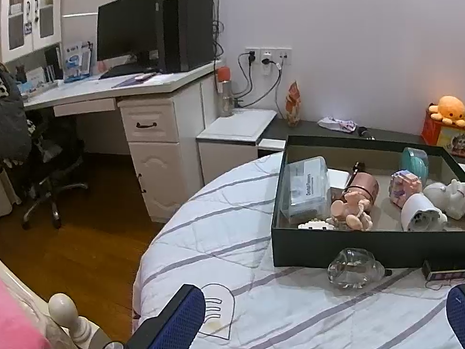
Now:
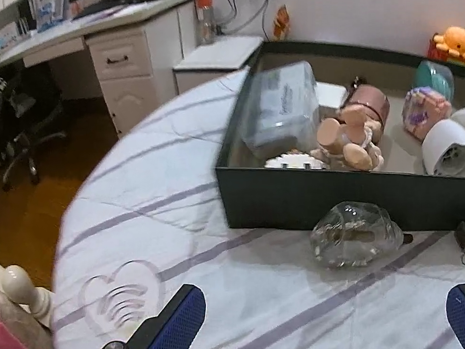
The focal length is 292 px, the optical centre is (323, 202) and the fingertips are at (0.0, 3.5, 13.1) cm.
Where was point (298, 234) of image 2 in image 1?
[319, 270]
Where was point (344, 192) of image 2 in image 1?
[347, 243]
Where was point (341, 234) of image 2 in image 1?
[345, 267]
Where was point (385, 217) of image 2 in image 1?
[372, 258]
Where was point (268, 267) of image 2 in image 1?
[301, 288]
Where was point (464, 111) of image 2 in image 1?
[432, 185]
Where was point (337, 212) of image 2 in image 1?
[342, 254]
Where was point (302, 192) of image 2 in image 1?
[321, 243]
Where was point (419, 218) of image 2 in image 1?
[397, 258]
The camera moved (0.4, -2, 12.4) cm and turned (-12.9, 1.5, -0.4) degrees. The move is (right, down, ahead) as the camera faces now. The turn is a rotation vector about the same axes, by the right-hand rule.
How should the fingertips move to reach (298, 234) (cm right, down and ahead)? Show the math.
Same point in image 1: (319, 270)
Lens distortion: small
Corrected for the turn = (319, 270) rotated by (12.9, -1.5, 0.4) degrees = (311, 203)
Parallax in y = 203 - 234 = -31 px
Pixels from centre = 203 - 202 = 1 px
Depth = (focal length * move down - pixels from centre * move ahead) / parallax = (292 * (-2) - 1 * 12.4) / (-31) = (-584 - 12.4) / (-31) = -596.4 / (-31) = 19.2 cm
Right of the camera = (x - centre x) * depth / focal length = (298 - 323) * 19.2 / 292 = -1.6 cm
Down from the camera = (y - centre y) * depth / focal length = (234 - 202) * 19.2 / 292 = 2.1 cm
From the fingertips = (right, down, depth) - fingertips = (-1.6, 2.1, 19.2) - (0.0, 3.5, 13.1) = (-1.6, -1.4, 6.1) cm
Would closing now pinch that exact spot? no
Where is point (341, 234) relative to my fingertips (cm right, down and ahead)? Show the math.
Same point in image 1: (345, 267)
Lens distortion: small
Corrected for the turn = (345, 267) rotated by (12.9, -1.5, 0.4) degrees = (337, 200)
Parallax in y = 200 - 234 = -34 px
Pixels from centre = 200 - 202 = -2 px
Depth = (focal length * move down - pixels from centre * move ahead) / parallax = (292 * (-2) - (-2) * 12.4) / (-34) = (-584 - (-24.8)) / (-34) = -559.2 / (-34) = 16.4 cm
Right of the camera = (x - centre x) * depth / focal length = (341 - 323) * 16.4 / 292 = 1.0 cm
Down from the camera = (y - centre y) * depth / focal length = (234 - 202) * 16.4 / 292 = 1.8 cm
From the fingertips = (right, down, depth) - fingertips = (1.0, 1.8, 16.4) - (0.0, 3.5, 13.1) = (1.0, -1.7, 3.3) cm
Would closing now pinch that exact spot? no
